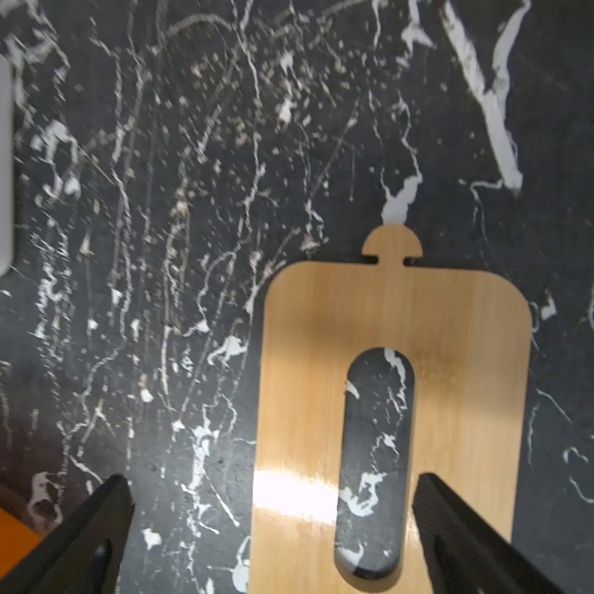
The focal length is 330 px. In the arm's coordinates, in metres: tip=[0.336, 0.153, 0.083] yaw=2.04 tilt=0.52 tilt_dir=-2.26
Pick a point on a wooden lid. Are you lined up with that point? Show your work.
Wooden lid: pixel (461, 328)
Where the gripper would land: (306, 416)
Error right in the picture ≈ 0.066 m
Error up in the picture ≈ 0.041 m
Picture right, in the arm's axes = (cos(yaw), sin(yaw)) = (cos(2.04), sin(2.04)) = (-0.452, 0.892)
Picture up, in the arm's axes = (-sin(yaw), cos(yaw)) = (-0.892, -0.452)
Move = error right × picture right + error up × picture up = 0.066 × (-0.452, 0.892) + 0.041 × (-0.892, -0.452) = (-0.066, 0.040) m
New position = tip + move = (0.336, 0.153) + (-0.066, 0.040) = (0.270, 0.193) m
Distance to move = √((-0.066)² + 0.040²) = 0.077 m
Lined up (within 0.02 m)? 0.077 ≥ 0.02, so no
